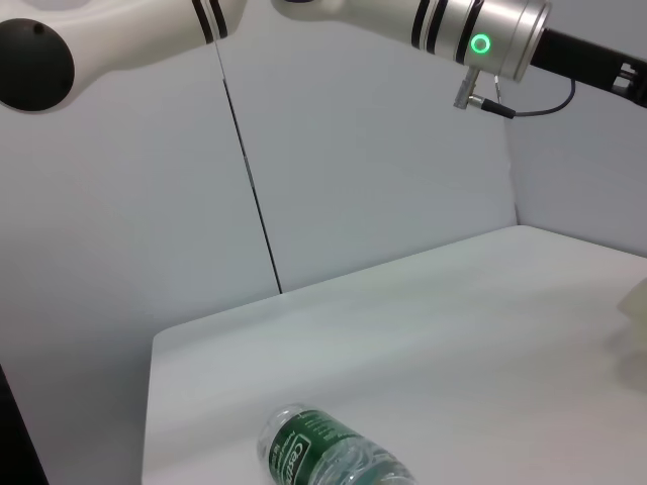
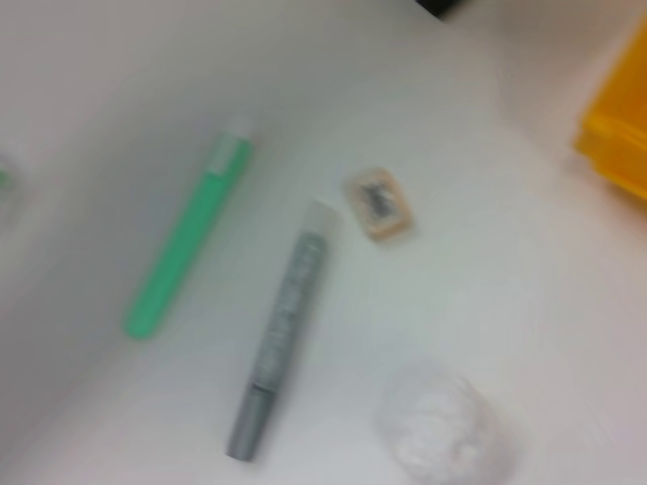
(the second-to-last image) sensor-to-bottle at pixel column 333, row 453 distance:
39 centimetres
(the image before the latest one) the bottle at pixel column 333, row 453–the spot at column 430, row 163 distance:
65 centimetres
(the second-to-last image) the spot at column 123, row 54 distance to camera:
43 centimetres
